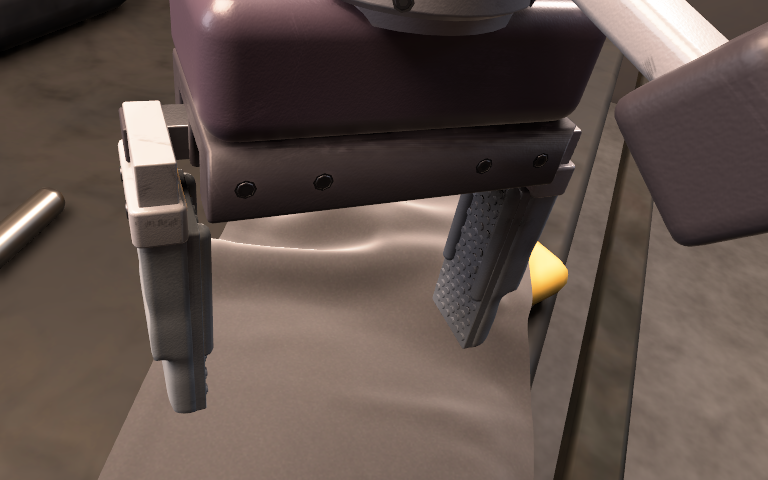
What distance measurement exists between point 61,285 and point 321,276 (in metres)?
0.17

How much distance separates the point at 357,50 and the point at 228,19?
0.03 meters

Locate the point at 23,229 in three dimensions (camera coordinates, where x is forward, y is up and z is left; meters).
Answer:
(0.420, 0.007, 0.248)

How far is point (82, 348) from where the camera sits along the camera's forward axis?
1.233ft

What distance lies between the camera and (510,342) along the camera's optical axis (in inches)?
15.86

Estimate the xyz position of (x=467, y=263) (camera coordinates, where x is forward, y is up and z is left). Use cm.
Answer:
(22.0, -0.8, -3.0)

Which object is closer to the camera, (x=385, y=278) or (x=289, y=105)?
(x=289, y=105)

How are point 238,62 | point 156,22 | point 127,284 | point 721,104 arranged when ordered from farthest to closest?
point 156,22 > point 127,284 > point 238,62 > point 721,104

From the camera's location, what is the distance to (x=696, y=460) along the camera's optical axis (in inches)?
53.43

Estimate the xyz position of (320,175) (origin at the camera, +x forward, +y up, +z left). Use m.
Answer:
(0.138, 0.015, 0.014)

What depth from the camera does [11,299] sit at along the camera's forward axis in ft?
1.30

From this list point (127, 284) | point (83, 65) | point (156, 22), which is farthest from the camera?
point (156, 22)

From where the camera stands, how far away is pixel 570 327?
1.61m

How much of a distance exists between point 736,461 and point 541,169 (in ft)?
4.96

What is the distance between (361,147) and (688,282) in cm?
194.0

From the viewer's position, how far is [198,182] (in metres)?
0.52

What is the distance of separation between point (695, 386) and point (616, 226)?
3.892 feet

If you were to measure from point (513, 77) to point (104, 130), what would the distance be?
19.90 inches

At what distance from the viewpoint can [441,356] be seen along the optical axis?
1.342ft

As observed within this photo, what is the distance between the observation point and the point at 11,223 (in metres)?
0.42

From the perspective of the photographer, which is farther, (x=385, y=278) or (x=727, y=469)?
(x=727, y=469)

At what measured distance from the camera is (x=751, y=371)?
159.5 centimetres

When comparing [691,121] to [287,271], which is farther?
[287,271]
